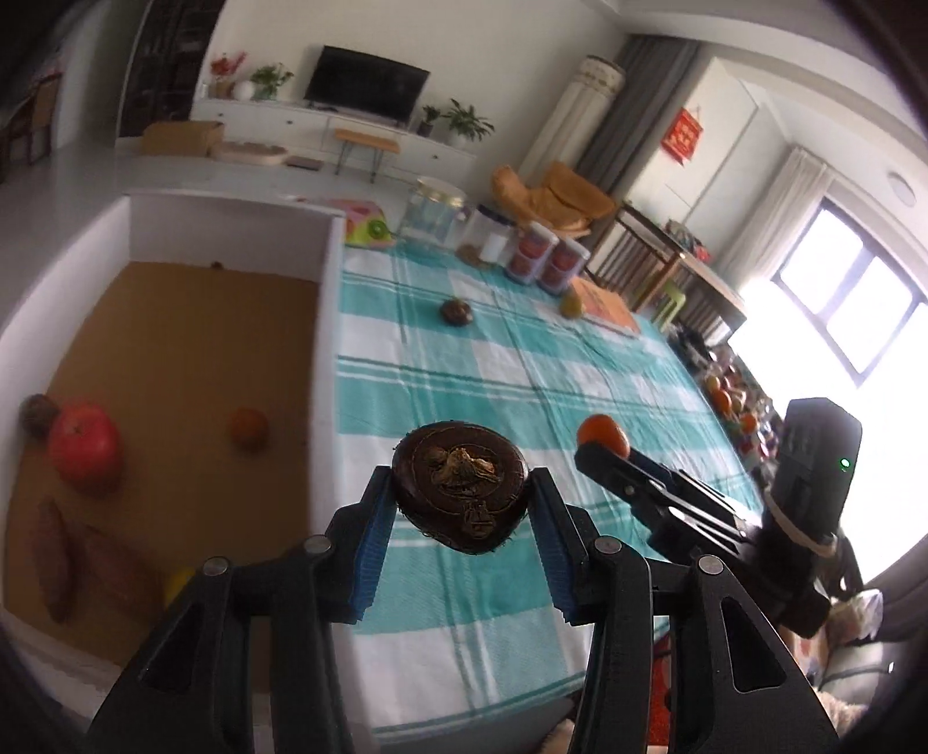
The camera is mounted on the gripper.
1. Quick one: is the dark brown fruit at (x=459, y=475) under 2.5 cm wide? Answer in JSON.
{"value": false}
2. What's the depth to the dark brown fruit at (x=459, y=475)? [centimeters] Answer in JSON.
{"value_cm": 10.6}
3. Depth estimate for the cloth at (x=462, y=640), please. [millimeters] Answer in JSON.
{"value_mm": 228}
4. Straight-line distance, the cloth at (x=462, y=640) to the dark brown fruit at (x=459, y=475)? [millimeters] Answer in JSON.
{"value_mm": 211}
